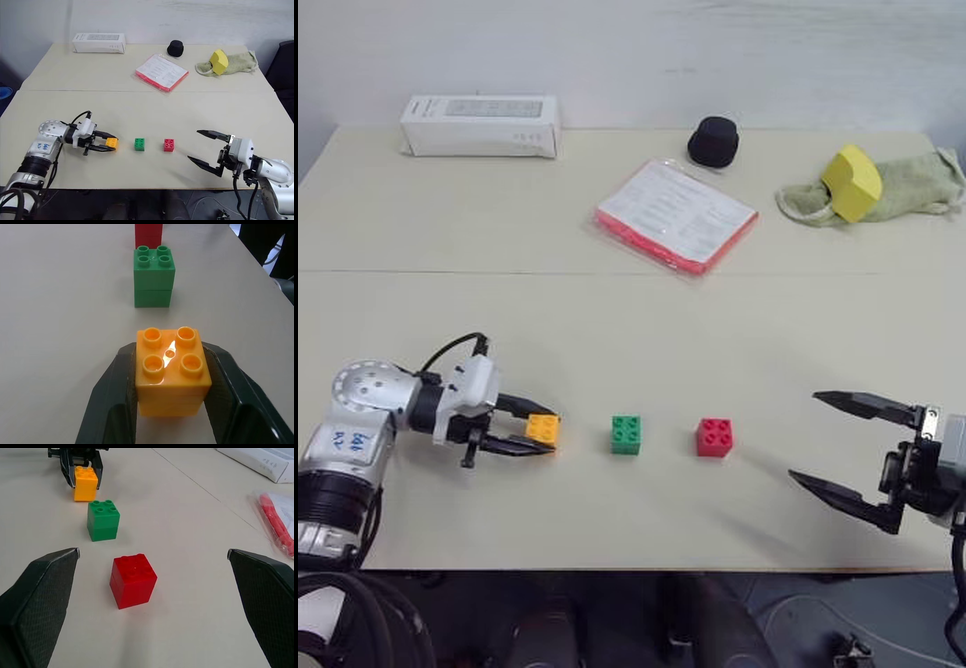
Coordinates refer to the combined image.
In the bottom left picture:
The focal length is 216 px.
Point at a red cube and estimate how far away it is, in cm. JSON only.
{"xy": [133, 581], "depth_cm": 18.1}
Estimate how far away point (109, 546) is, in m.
0.266
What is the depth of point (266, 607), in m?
0.072
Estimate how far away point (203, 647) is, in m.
0.188
